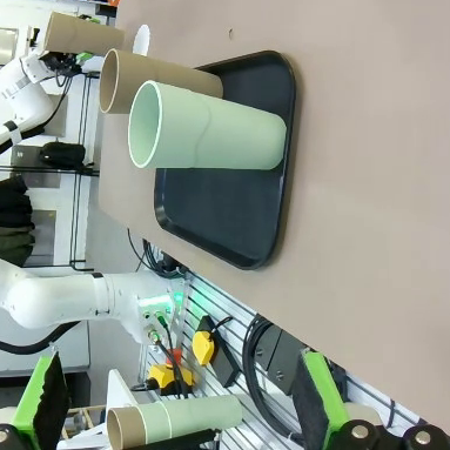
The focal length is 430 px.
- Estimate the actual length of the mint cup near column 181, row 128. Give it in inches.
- 6.8 inches
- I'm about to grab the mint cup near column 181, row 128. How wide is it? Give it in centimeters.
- 7.2 centimeters
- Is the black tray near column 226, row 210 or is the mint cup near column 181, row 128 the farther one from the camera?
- the black tray
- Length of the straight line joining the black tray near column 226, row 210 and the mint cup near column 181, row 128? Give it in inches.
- 8.1 inches
